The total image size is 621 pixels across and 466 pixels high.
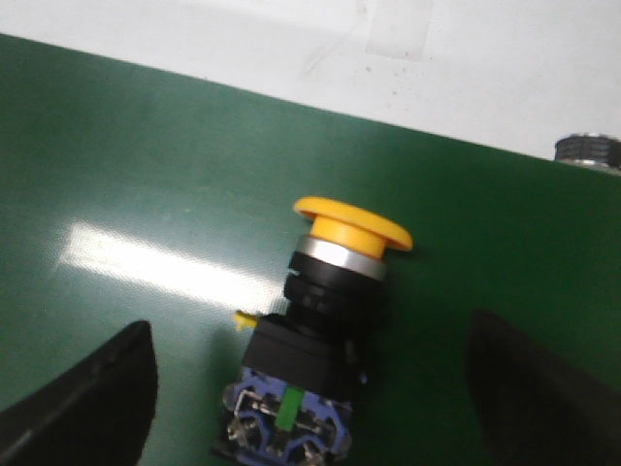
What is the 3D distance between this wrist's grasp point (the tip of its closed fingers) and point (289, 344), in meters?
0.010

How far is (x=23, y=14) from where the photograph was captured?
0.252 meters

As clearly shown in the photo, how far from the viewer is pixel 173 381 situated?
15.4 cm

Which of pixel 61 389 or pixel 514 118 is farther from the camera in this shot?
pixel 514 118

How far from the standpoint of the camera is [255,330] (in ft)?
0.416

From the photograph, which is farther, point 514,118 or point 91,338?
point 514,118

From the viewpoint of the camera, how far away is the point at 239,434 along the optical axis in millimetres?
125

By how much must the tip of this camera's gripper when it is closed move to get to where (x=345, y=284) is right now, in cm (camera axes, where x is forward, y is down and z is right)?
(1.2, -1.5, 0.8)

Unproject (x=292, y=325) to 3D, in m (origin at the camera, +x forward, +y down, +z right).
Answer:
(0.130, 0.028, -0.006)

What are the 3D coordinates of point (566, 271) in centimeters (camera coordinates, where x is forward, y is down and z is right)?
(15.6, 1.6, 8.2)

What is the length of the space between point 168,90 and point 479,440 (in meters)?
0.157

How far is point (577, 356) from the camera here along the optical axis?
15.1 centimetres

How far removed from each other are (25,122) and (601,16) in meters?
0.272

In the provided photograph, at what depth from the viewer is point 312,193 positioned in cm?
16.4

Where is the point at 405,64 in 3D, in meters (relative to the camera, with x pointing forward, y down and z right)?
(0.244, -0.081, 0.046)

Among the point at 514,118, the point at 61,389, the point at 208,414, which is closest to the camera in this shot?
the point at 61,389

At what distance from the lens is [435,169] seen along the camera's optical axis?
0.540 ft

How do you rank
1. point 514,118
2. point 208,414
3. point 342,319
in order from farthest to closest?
point 514,118, point 208,414, point 342,319

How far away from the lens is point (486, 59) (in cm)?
24.3

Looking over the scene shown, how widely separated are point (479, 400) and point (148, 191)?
0.401 feet

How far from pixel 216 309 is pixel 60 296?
2.07 inches

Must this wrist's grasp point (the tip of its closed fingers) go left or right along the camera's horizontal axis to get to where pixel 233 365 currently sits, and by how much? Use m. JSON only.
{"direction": "left", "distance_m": 0.027}

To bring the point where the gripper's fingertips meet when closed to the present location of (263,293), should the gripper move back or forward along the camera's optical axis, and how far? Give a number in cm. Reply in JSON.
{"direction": "forward", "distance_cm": 4.1}

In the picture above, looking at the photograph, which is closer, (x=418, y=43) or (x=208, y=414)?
(x=208, y=414)

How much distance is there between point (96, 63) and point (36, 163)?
4.2cm

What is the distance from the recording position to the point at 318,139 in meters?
0.168
